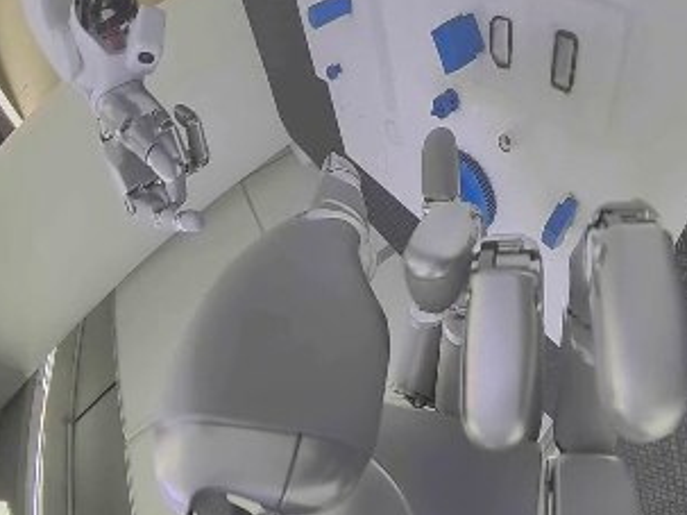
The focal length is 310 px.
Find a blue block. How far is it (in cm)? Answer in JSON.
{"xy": [456, 44], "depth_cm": 14.9}
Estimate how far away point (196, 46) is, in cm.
123.6
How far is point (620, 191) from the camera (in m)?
0.13
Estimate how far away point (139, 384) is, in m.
0.88
